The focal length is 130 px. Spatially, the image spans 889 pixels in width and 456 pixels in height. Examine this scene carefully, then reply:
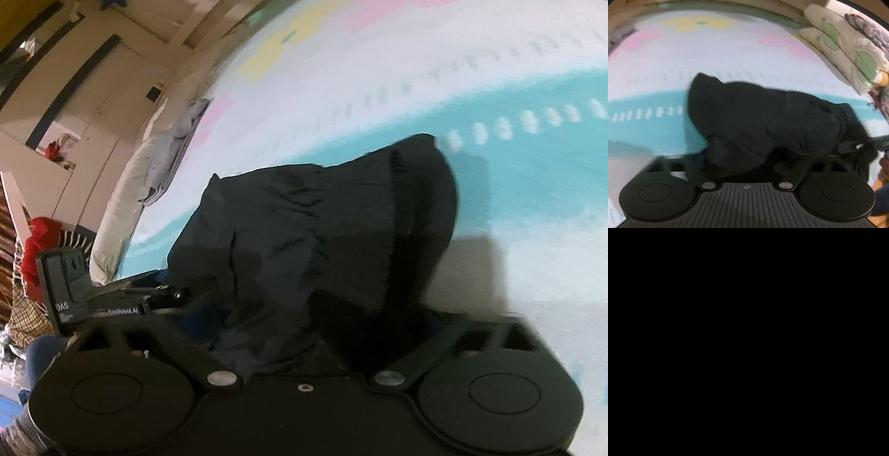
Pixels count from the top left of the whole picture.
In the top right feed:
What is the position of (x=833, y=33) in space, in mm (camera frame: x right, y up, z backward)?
(415, 407, -428)

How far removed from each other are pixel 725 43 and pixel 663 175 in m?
0.364

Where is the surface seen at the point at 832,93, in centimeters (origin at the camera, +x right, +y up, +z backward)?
(25.5, 7.5, -32.8)

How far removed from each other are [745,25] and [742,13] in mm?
320

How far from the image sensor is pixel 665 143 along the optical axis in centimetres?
13.9

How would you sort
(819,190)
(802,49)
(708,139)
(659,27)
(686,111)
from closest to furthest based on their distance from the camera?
(819,190) < (708,139) < (686,111) < (659,27) < (802,49)

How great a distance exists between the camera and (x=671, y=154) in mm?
134

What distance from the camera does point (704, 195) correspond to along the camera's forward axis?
5.8 centimetres

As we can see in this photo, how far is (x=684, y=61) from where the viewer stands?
23.8cm

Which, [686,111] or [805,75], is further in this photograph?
[805,75]

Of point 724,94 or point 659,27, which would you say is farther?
point 659,27

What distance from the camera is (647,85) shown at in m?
0.179

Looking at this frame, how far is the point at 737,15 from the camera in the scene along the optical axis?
617mm

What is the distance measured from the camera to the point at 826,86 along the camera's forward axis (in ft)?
1.119

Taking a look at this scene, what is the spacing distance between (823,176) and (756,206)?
4.5 centimetres

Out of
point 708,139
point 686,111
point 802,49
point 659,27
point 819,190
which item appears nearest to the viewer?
point 819,190

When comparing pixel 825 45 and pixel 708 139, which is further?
pixel 825 45

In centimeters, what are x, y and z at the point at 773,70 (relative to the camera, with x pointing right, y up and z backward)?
(6.3, 11.5, -29.9)

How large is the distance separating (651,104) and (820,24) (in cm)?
79.1

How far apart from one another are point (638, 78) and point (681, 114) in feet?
0.463

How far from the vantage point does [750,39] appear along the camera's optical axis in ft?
1.292

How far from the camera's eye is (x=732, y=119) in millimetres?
156

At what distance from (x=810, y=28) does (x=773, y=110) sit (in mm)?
761
